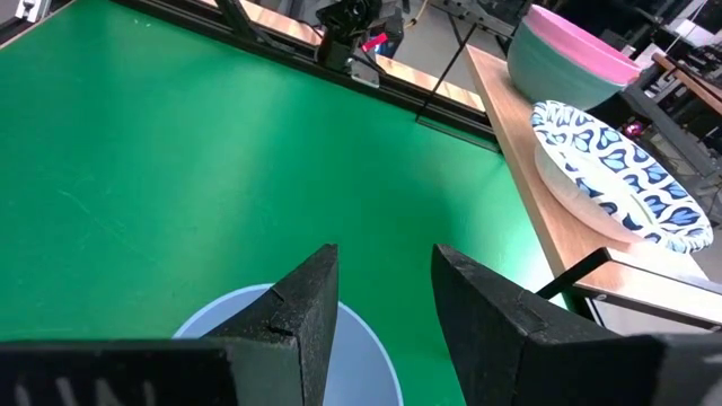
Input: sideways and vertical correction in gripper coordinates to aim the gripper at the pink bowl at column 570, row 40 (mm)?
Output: To line the gripper up with the pink bowl at column 570, row 40 in its own frame, it should move 210 mm right and 81 mm up.
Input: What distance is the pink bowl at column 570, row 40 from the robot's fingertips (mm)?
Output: I'd put it at 395 mm.
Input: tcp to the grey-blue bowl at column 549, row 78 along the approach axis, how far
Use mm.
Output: 346 mm in the pointing direction.
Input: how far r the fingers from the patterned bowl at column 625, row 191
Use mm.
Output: 372 mm from the fingertips.
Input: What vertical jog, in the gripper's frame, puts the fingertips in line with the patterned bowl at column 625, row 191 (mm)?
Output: The up/down offset of the patterned bowl at column 625, row 191 from the tool axis, in the end effector's frame, is 64 mm down.
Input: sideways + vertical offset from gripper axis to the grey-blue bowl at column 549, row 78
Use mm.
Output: 205 mm right and 42 mm up should do it.
